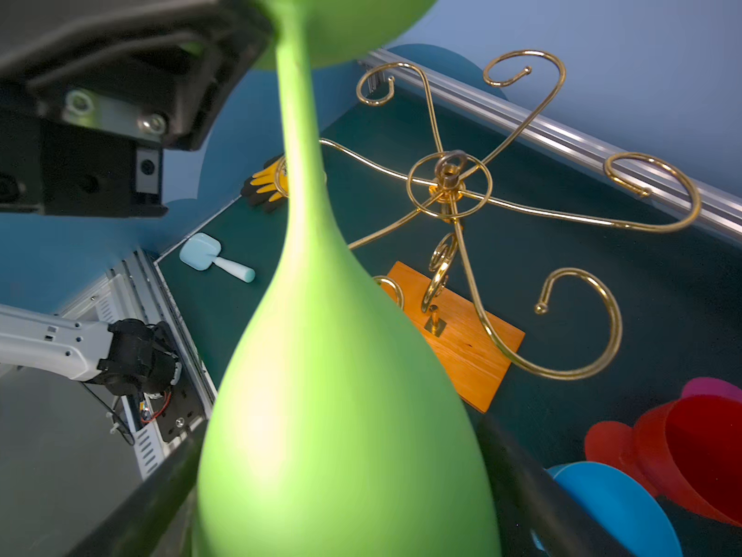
> quick check: the blue bowl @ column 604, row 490 left or right of the tool tip
right
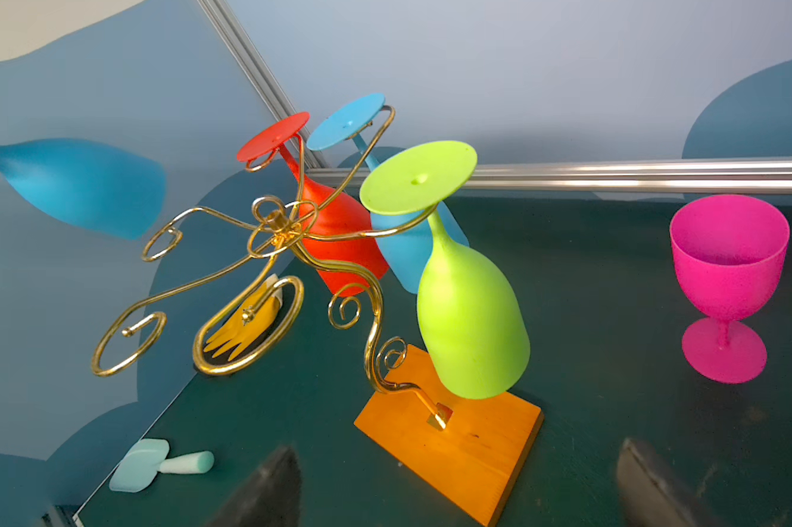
> quick check: the pink goblet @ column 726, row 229 left or right of the tool tip
right
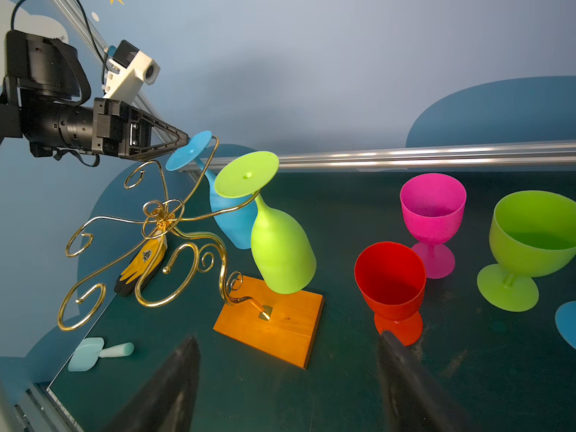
> quick check: the green goblet @ column 543, row 225 left or right of the tool tip
right
